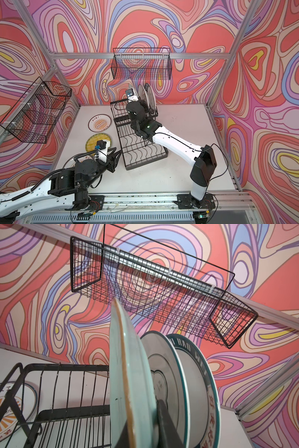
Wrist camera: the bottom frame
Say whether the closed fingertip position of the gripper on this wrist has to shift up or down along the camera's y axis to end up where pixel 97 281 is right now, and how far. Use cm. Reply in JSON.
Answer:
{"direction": "up", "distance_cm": 19.3}

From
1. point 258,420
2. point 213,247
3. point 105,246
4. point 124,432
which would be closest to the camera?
point 124,432

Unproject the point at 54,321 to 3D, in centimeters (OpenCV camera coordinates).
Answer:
(-37.6, -5.4, 48.7)

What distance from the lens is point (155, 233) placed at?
0.354 m

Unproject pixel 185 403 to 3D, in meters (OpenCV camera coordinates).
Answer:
(0.035, 0.061, 0.123)

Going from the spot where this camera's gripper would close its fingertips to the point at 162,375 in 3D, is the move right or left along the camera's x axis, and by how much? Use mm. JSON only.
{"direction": "right", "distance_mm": 24}

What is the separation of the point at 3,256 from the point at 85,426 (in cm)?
56.6

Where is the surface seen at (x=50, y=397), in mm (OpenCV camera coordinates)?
(-339, 198, 421)

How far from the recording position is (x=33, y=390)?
40.5 cm

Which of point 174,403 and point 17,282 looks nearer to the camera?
point 174,403

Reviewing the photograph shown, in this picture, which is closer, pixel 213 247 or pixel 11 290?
pixel 213 247

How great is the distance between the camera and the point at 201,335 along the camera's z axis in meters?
0.495

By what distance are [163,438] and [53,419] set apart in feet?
1.392

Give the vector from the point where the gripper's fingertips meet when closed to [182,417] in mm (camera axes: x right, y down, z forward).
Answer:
(38, 31, 40)

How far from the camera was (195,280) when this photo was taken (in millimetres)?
357

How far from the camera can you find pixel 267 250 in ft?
1.190

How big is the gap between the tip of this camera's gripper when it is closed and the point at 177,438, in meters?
0.038

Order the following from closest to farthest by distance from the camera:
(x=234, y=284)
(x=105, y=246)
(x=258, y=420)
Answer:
(x=105, y=246) < (x=234, y=284) < (x=258, y=420)

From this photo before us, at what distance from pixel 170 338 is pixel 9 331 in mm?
682

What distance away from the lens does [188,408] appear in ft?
0.397

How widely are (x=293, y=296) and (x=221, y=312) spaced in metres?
0.211

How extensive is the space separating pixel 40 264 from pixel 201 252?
0.504 metres

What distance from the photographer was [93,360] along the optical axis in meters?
0.566

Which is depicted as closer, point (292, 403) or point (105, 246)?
point (105, 246)

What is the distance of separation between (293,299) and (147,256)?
0.482 m

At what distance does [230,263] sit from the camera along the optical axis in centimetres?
38.1

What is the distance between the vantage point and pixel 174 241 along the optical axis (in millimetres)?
361
